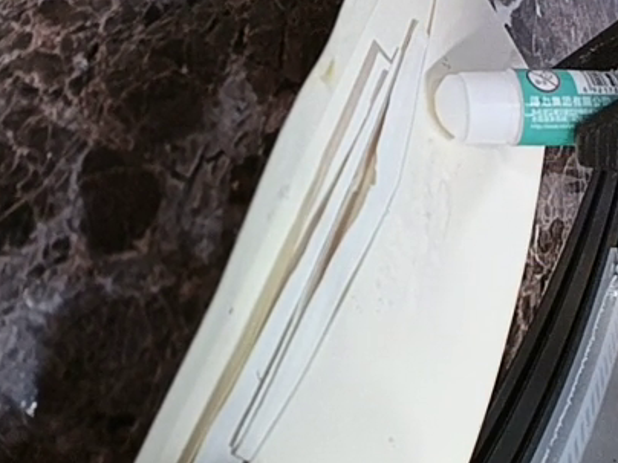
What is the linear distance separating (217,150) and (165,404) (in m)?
0.048

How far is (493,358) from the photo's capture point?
0.175 metres

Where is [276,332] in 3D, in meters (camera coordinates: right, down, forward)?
(-0.007, 0.020, 0.105)

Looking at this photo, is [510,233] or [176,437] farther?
[510,233]

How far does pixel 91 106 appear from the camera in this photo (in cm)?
7.9

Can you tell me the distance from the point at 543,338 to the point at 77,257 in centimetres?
20.3

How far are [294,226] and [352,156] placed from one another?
1.01 inches

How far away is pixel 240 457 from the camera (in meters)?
0.097

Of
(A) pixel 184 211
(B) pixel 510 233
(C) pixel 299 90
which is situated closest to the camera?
(A) pixel 184 211

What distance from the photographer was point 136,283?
0.084 metres

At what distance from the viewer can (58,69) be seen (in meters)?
0.075

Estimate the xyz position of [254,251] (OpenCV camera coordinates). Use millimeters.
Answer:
(-11, 4, 102)

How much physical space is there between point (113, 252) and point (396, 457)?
9.6 cm

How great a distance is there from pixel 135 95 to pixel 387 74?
0.246 ft

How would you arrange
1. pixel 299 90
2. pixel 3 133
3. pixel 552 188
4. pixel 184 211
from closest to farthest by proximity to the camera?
pixel 3 133 → pixel 184 211 → pixel 299 90 → pixel 552 188

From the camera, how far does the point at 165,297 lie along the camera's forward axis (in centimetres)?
8.8

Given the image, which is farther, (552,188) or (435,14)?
(552,188)

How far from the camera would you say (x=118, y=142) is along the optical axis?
0.083m

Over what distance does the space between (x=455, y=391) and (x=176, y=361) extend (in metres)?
0.099

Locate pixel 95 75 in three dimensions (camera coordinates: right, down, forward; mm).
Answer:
(-35, -26, 80)

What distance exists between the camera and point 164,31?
89 mm

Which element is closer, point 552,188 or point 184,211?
point 184,211

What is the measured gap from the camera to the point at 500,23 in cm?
19.8
